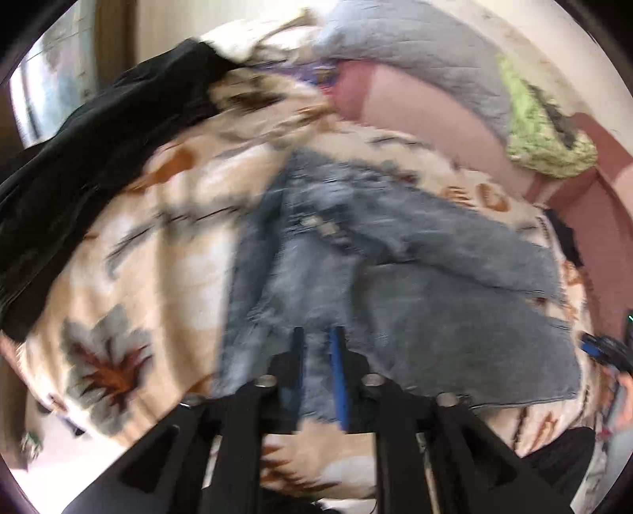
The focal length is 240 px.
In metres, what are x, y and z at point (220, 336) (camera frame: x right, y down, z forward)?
(-0.081, 0.055, 0.192)

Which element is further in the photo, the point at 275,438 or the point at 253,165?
the point at 253,165

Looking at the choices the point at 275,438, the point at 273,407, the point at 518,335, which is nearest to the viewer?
the point at 273,407

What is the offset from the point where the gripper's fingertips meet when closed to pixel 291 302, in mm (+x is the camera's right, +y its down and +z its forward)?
(-20, -8, 81)

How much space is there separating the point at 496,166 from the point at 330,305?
73.1 cm

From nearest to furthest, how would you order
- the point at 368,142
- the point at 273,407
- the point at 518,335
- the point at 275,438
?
1. the point at 273,407
2. the point at 275,438
3. the point at 518,335
4. the point at 368,142

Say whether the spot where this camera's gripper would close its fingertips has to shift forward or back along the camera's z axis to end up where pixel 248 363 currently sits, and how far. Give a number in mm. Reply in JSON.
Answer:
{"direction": "forward", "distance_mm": 49}

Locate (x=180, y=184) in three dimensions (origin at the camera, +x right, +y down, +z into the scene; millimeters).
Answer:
(-173, -112, 262)

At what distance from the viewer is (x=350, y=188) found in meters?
0.277

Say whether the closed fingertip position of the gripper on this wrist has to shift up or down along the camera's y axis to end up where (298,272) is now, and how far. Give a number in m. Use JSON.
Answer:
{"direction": "up", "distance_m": 0.034}

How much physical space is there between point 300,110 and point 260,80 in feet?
0.561

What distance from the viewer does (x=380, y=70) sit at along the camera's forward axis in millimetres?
453

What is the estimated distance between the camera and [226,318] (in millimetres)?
201

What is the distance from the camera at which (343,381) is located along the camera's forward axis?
8.0 cm

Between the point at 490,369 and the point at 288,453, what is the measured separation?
9.52 inches

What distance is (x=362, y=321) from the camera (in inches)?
8.33

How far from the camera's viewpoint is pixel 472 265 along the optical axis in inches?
11.21

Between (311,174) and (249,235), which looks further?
(311,174)

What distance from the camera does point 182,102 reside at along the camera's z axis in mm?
308

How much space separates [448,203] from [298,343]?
408 mm

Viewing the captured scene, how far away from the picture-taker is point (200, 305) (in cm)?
20.1

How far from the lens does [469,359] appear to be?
0.219m

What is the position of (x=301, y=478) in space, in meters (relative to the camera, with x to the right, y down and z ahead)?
(-0.012, 0.176, 0.151)

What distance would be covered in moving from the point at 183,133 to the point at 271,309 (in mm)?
341

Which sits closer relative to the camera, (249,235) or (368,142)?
(249,235)

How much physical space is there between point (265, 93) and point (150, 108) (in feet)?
0.979

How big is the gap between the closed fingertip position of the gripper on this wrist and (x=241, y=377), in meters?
0.086
